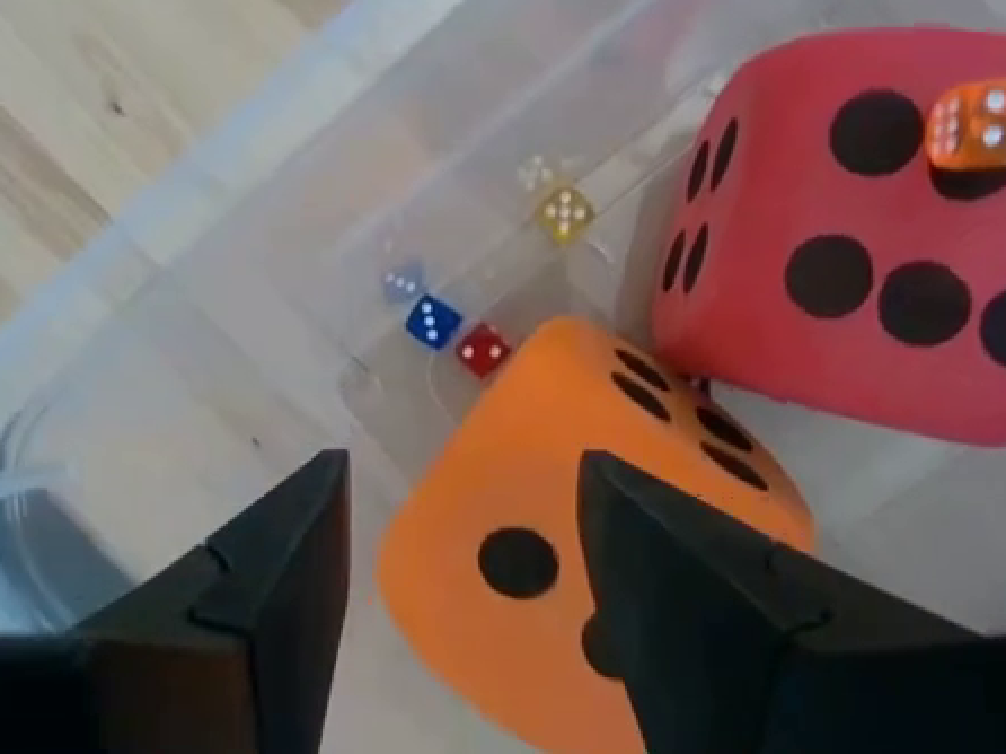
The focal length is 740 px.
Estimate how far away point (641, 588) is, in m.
0.085
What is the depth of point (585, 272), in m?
0.236
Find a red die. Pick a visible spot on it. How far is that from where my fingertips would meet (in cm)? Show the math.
Where the fingertips would meet: pixel (477, 482), depth ≈ 10.9 cm
Red die: pixel (916, 240), depth ≈ 14.3 cm
Ahead = object depth − fingertip depth = 14.3 − 10.9 = 3.4 cm
Right of the fingertips ≈ 8.9 cm
Down from the fingertips ≈ -4.1 cm
Distance = √(ahead² + right² + down²) = √(3.4² + 8.9² + (-4.1)²) = 10.4 cm
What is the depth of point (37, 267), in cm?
26.7
